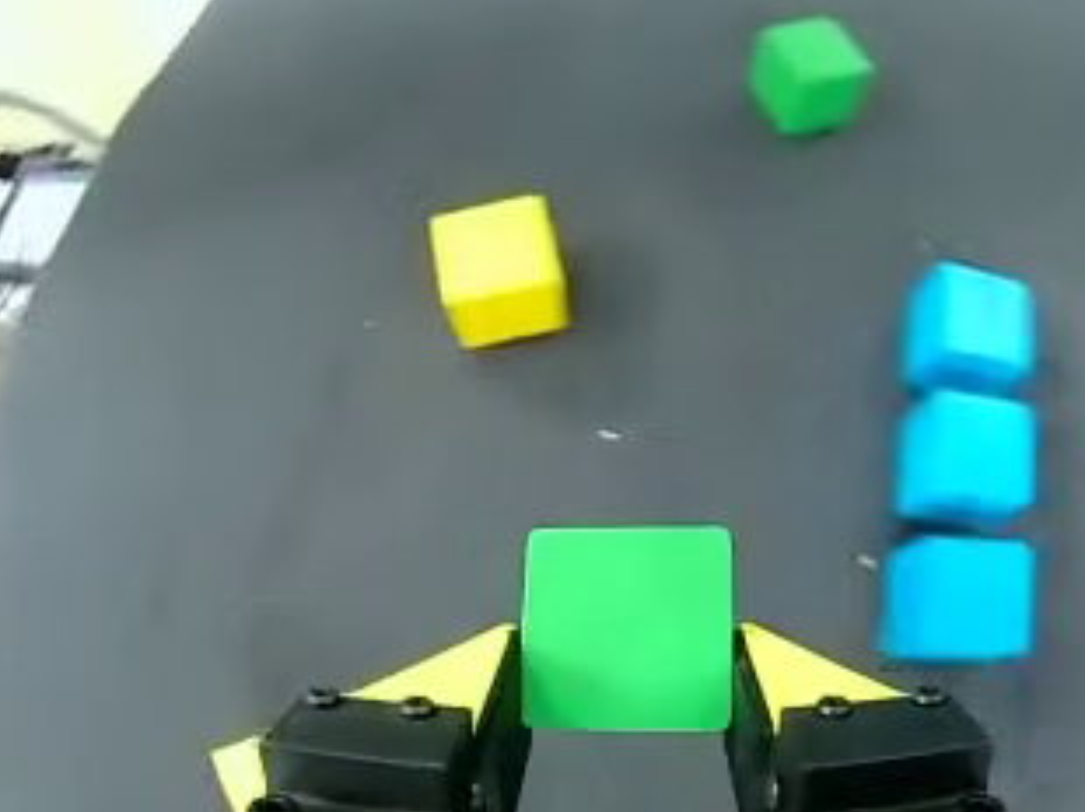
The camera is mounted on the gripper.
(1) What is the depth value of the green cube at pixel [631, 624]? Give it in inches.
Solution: 3.9 inches.
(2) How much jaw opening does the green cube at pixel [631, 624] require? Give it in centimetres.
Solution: 3.0 centimetres.
